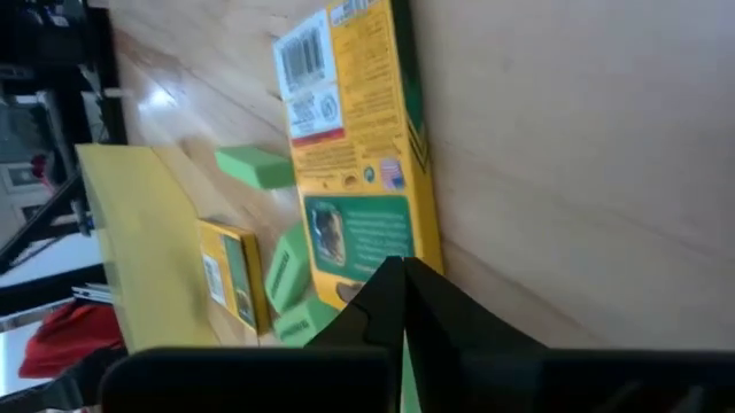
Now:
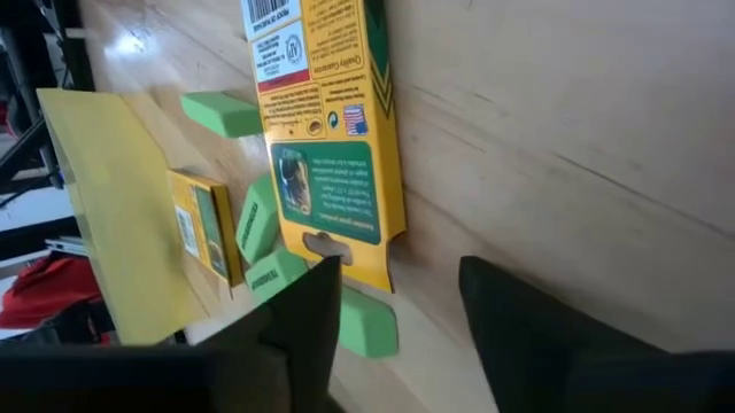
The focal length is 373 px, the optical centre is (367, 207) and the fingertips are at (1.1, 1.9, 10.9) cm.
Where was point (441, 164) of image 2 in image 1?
[479, 216]
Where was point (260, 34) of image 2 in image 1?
[295, 95]
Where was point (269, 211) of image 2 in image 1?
[300, 261]
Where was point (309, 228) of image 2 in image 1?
[343, 279]
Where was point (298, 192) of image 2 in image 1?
[331, 243]
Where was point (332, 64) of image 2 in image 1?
[368, 123]
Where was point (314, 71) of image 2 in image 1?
[349, 129]
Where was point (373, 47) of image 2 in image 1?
[409, 108]
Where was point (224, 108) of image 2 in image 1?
[258, 162]
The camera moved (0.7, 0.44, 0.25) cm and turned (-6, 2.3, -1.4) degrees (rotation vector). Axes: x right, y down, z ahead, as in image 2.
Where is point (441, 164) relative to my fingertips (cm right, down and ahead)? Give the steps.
In image 1: (479, 216)
Lens distortion: small
With the camera's turn undone = (479, 216) rotated by (6, -2.3, 1.4) degrees = (463, 180)
Disparity in x = 463 − 441 = 22 px
Pixels from centre = 463 − 367 = 96 px
Depth = (focal length × move right − pixels from centre × move ahead) ÷ disparity = (373 × 0.7 − 96 × 0.25) ÷ 22 = (261.1 − 24) ÷ 22 = 237.1 ÷ 22 = 10.8 cm
Right of the camera = (x − centre x) × depth ÷ focal length = (441 − 367) × 10.8 ÷ 373 = 2.1 cm
Down from the camera = (y − centre y) × depth ÷ focal length = (164 − 207) × 10.8 ÷ 373 = -1.2 cm
Offset = (right, down, depth) − fingertips = (2.1, -1.2, 10.8) − (1.1, 1.9, 10.9) = (1.0, -3.1, -0.1) cm
Between the fingers? no
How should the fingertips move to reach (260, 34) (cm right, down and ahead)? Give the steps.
In image 1: (295, 95)
Lens distortion: small
With the camera's turn undone = (295, 95) rotated by (6, -2.3, 1.4) degrees = (280, 48)
Disparity in x = 280 − 260 = 20 px
Pixels from centre = 280 − 367 = -87 px
Depth = (focal length × move right − pixels from centre × move ahead) ÷ disparity = (373 × 0.7 − (-87) × 0.25) ÷ 20 = (261.1 − (-21.75)) ÷ 20 = 282.85 ÷ 20 = 14.1 cm
Right of the camera = (x − centre x) × depth ÷ focal length = (260 − 367) × 14.1 ÷ 373 = -4.0 cm
Down from the camera = (y − centre y) × depth ÷ focal length = (34 − 207) × 14.1 ÷ 373 = -6.5 cm
Offset = (right, down, depth) − fingertips = (-4.0, -6.5, 14.1) − (1.1, 1.9, 10.9) = (-5.1, -8.4, 3.2) cm
Between the fingers? no
